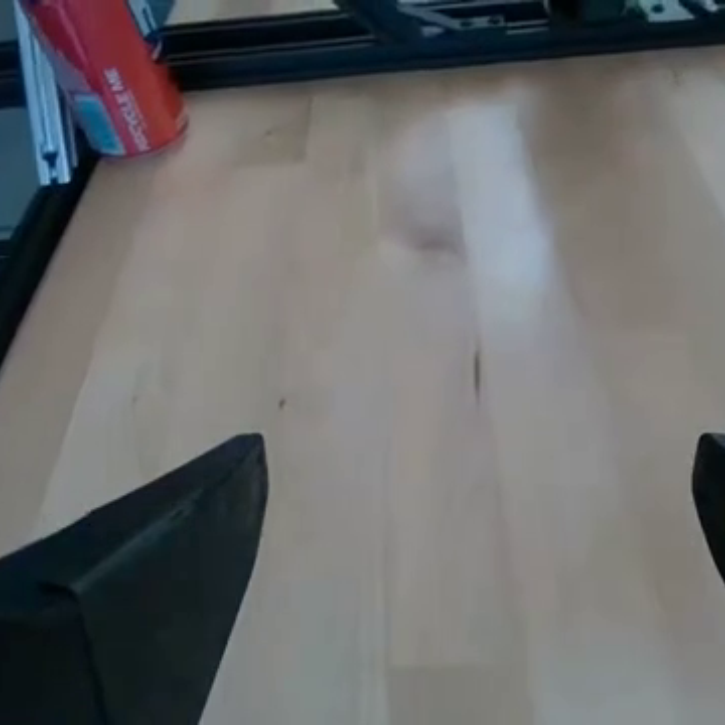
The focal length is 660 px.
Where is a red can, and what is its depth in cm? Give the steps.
Location: (113, 77)
Edges: (60, 87), (158, 45)
Span in the image = √((158 - 60)² + (87 - 45)²) = 107 px
Actual span ≈ 6.3 cm
Distance from the camera = focal length × actual span / span in the image = 660 × 6.3 / 107 = 38.9 cm
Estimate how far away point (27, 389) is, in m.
0.308
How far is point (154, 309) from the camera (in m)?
0.338
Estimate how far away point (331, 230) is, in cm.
36.9
